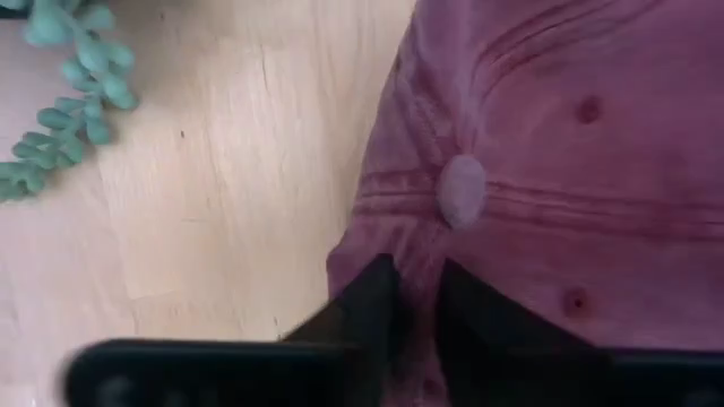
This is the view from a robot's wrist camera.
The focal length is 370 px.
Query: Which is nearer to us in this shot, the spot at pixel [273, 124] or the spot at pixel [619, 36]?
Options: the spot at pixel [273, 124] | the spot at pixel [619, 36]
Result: the spot at pixel [619, 36]
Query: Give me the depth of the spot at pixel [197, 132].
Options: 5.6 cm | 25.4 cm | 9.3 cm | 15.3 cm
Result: 15.3 cm
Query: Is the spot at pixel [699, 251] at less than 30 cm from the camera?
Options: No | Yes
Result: Yes
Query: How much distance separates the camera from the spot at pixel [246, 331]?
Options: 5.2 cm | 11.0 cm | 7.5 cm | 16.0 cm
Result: 16.0 cm
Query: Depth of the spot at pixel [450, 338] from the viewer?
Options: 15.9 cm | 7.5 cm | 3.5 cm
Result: 7.5 cm
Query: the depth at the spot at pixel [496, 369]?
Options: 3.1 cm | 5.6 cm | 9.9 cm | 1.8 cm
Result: 5.6 cm
